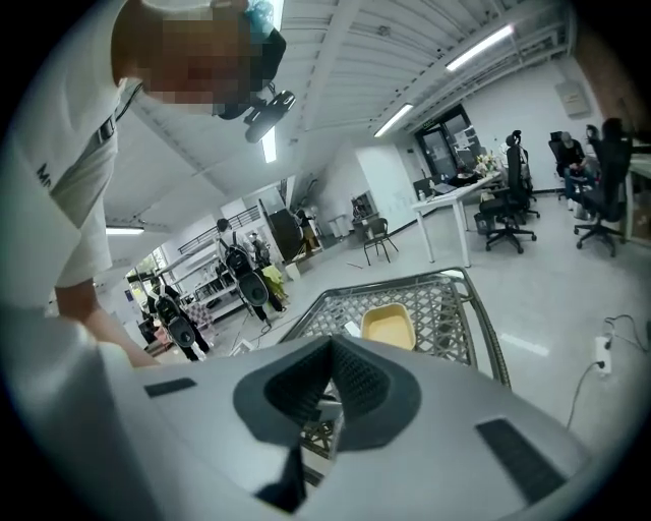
how about the table at (448, 304), is it farther than 0.5 meters from the camera
Answer:
No.
Need to know the nearer one: the spot at (331, 126) or the spot at (355, 188).
Answer:
spot at (331, 126)
distance the tan oblong tray at (387, 327) and the spot at (460, 258)
(in m)
Answer:
1.78
Depth of the spot at (277, 281) from the viewer, in m?
Answer:
2.41
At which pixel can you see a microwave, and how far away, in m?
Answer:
No microwave visible.
